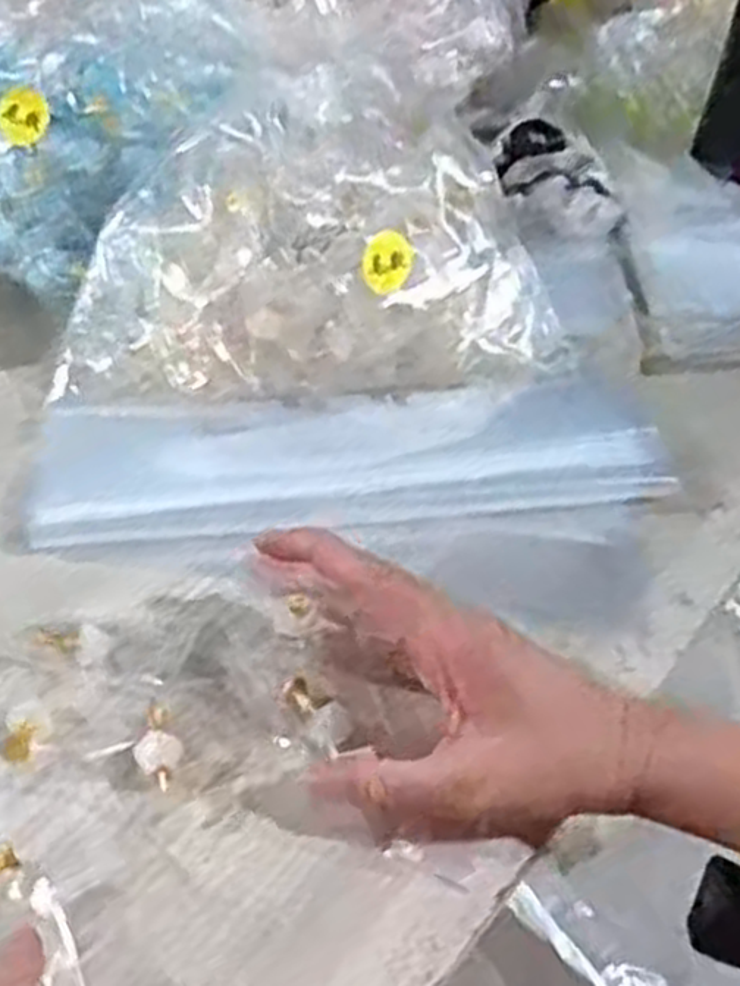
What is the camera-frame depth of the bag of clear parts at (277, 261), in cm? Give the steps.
Edge pixels: (52, 378), (567, 342)
Physical size across the line of sight ≈ 27.3 cm
Apparent size = √((567 - 52)² + (378 - 342)²) = 516 px
Focal length ≈ 1100 px
Depth = focal length × physical size / apparent size = 1100 × 27.3 / 516 = 58.2 cm
